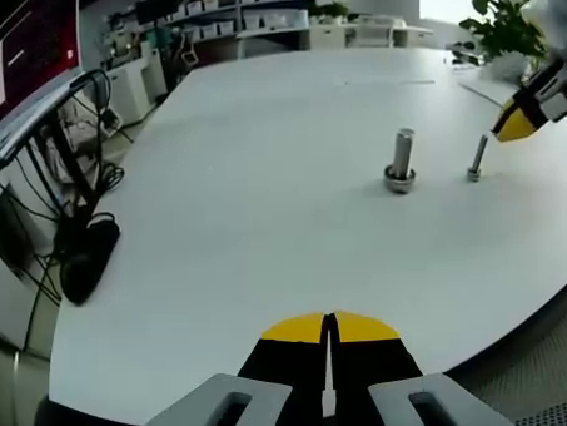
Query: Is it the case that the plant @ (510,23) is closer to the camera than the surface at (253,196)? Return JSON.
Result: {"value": false}
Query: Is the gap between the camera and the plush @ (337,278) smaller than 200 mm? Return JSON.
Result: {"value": null}
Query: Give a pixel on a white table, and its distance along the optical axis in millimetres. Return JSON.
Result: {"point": [259, 204], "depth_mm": 285}
